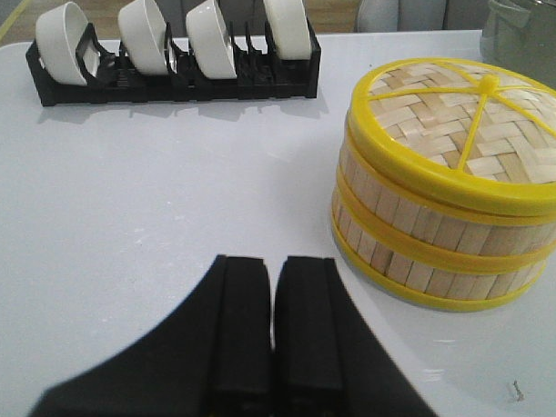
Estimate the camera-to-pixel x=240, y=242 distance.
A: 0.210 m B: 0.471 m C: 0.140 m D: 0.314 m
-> B
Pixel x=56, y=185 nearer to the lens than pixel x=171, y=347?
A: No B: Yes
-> A
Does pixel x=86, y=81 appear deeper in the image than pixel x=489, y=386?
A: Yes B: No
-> A
